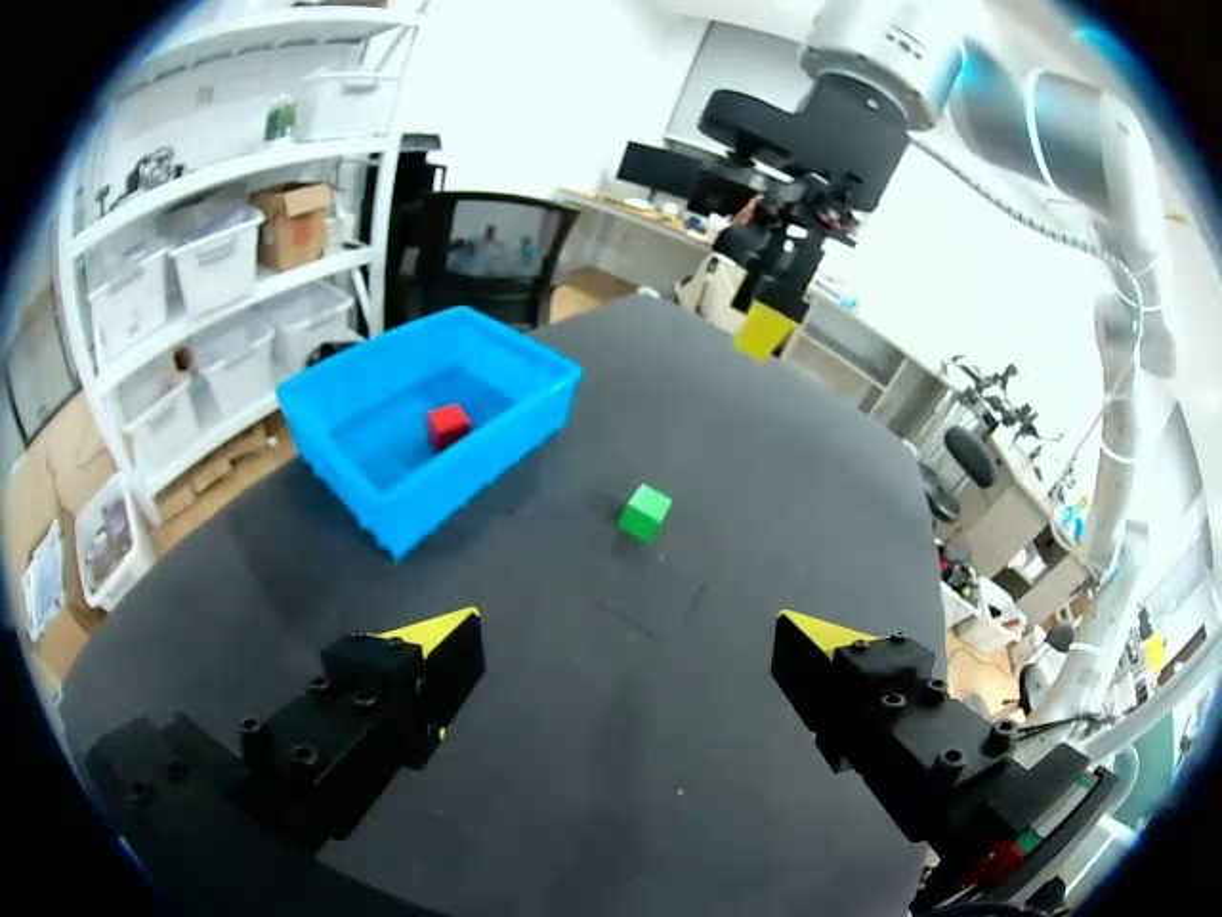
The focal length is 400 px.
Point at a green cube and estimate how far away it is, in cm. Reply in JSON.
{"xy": [642, 516], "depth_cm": 32.1}
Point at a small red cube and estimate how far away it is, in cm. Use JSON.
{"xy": [447, 421], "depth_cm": 31.5}
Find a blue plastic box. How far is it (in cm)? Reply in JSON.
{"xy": [354, 409], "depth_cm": 31.1}
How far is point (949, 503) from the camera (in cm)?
124.8
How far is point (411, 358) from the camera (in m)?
0.354
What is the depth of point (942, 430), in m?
2.016
